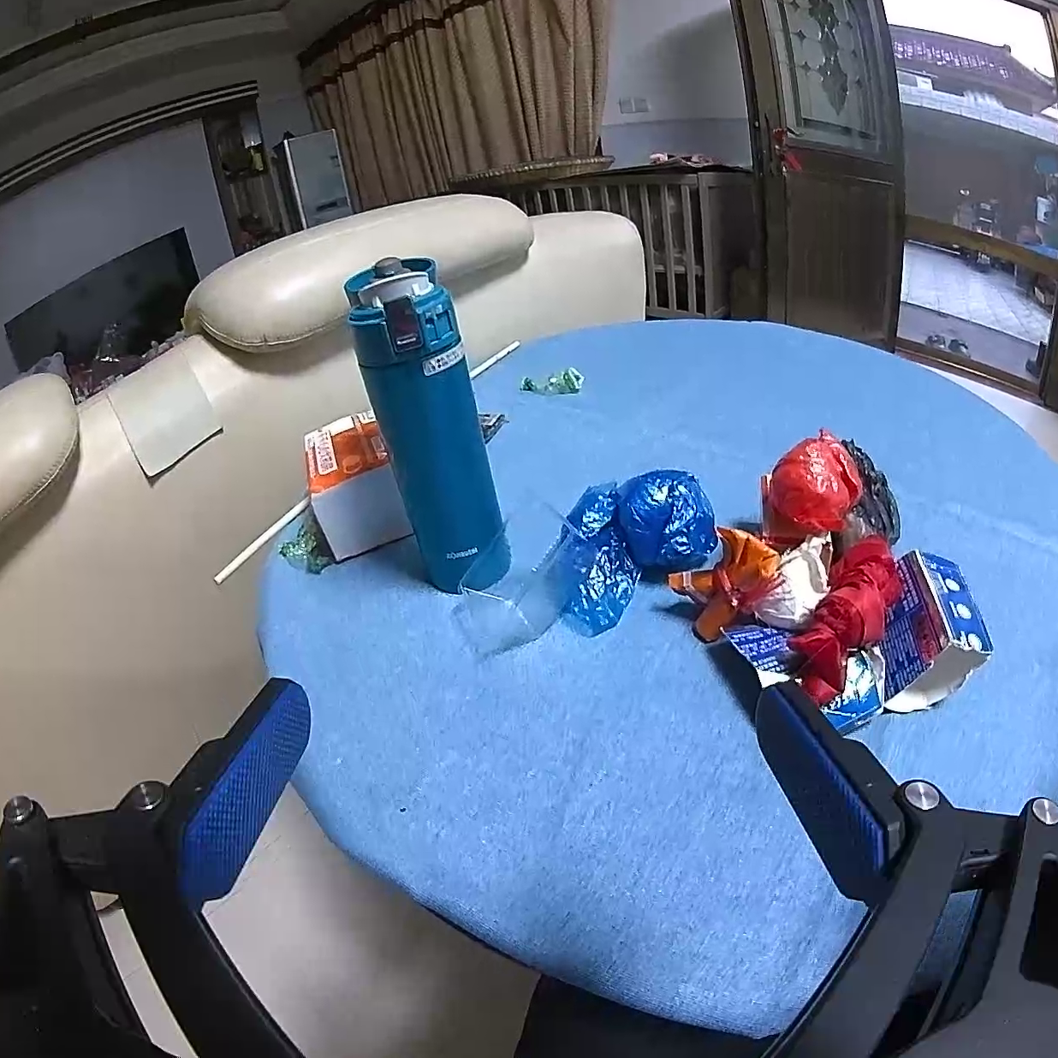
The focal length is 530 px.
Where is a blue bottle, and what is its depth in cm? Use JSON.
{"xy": [409, 348], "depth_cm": 30.9}
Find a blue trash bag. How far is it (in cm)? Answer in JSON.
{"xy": [666, 519], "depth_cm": 36.7}
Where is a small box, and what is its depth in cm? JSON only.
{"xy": [357, 503], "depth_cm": 45.0}
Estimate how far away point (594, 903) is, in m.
0.212
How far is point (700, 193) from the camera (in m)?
1.792
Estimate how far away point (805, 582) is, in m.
0.288
